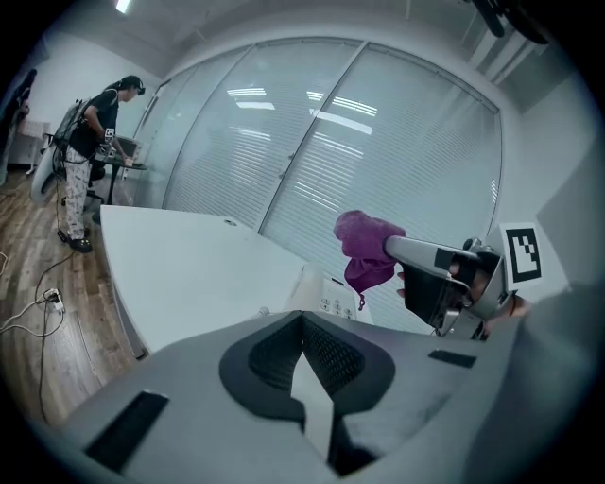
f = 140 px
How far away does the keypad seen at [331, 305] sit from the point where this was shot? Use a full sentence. Judging by eye, the keypad seen at [331, 305] is 29.0 centimeters from the camera.
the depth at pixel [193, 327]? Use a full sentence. The depth of pixel [193, 327] is 15.0 centimeters.
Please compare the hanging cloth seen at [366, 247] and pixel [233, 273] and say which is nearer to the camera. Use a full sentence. Between pixel [233, 273] and the hanging cloth seen at [366, 247], the nearer to the camera turns out to be the hanging cloth seen at [366, 247].
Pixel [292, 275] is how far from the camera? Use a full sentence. Pixel [292, 275] lies at roughly 46.2 centimeters from the camera.
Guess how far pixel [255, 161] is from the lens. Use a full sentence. From where the picture was taken, pixel [255, 161] is about 72.0 centimeters away.
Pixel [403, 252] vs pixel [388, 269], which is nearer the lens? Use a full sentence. Between pixel [403, 252] and pixel [388, 269], the lens is nearest to pixel [403, 252].
